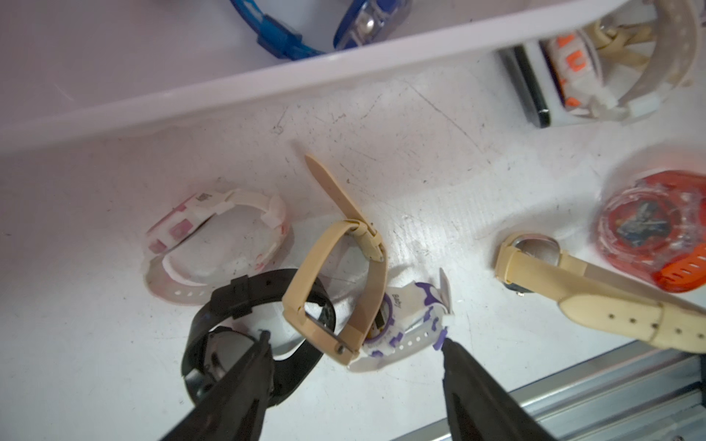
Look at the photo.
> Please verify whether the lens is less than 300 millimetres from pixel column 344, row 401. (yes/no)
yes
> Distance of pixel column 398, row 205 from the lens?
Maybe 136 millimetres.
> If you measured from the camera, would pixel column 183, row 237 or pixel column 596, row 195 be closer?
Should be pixel column 183, row 237.
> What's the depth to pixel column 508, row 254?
About 134 millimetres from the camera.
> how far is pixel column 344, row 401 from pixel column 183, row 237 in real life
They're about 138 millimetres apart.
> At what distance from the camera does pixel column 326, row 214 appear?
The depth is 135 millimetres.
